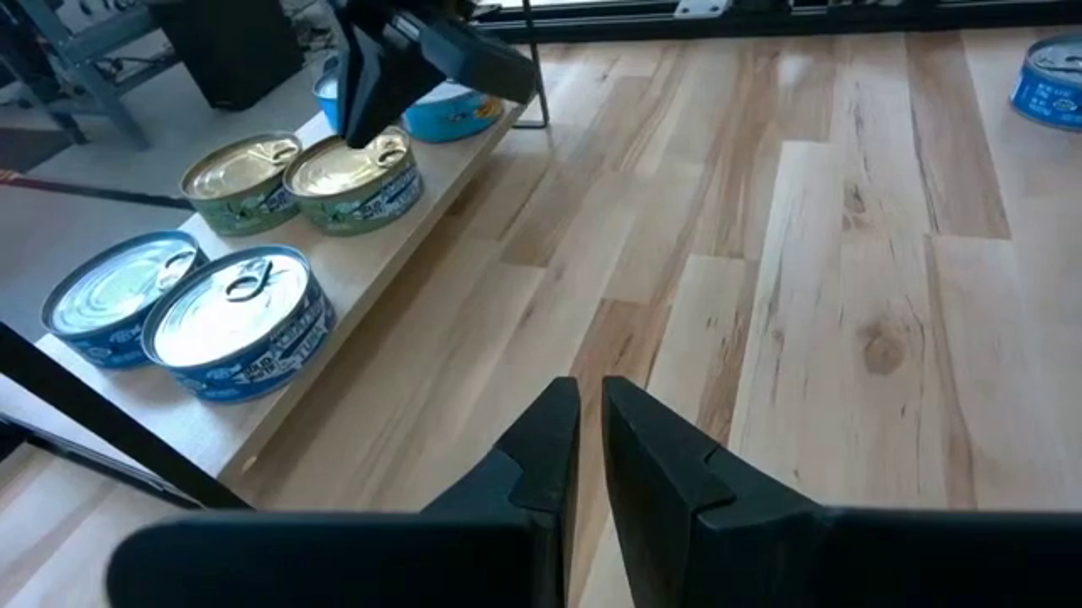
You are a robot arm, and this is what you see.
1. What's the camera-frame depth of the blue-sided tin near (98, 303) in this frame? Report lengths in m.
0.298 m
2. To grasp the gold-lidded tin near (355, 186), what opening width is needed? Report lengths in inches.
3.0 in
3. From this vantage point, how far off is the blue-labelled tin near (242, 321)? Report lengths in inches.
10.5 in
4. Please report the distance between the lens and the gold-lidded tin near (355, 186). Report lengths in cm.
33.3 cm
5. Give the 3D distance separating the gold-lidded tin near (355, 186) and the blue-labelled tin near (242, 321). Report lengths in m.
0.110 m
